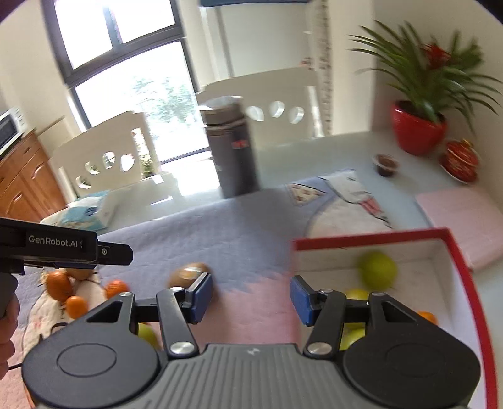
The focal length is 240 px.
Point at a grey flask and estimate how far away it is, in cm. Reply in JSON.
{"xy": [232, 147], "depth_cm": 35.7}
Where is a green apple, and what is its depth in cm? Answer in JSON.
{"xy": [377, 272], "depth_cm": 24.5}
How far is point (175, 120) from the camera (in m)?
1.747
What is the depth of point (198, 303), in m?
0.099
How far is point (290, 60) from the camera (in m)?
0.828
